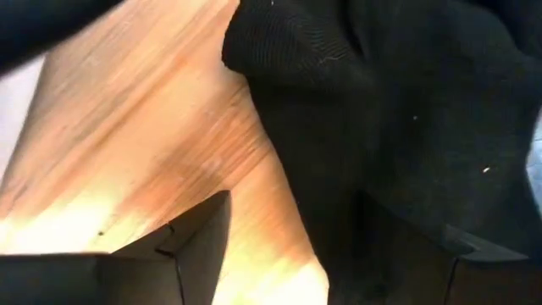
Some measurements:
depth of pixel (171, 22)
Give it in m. approx. 0.110 m
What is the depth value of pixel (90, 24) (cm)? approx. 10.6 cm
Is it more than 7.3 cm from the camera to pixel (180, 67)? yes
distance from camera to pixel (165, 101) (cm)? approx. 11.1 cm
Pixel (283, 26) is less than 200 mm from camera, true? yes
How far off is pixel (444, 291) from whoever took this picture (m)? approx. 0.062 m
